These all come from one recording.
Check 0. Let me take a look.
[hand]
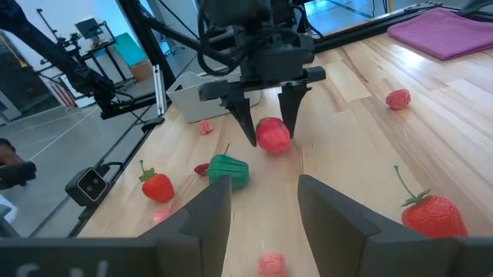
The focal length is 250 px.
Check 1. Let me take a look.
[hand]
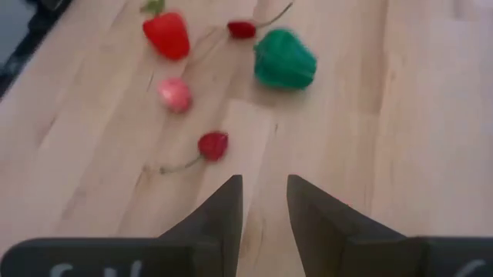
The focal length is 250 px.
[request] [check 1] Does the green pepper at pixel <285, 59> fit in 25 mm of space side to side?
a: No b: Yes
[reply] a
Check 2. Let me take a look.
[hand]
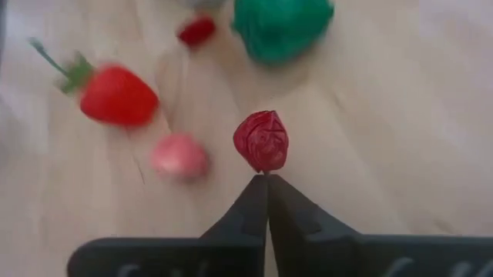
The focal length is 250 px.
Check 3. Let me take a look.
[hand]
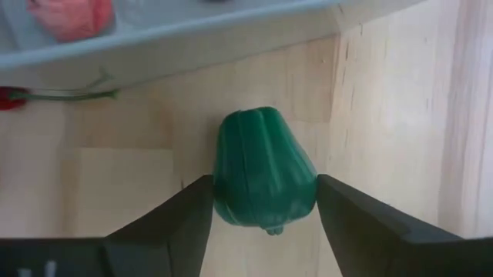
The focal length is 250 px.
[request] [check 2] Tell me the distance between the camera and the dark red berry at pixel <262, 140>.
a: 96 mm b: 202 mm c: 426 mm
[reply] a
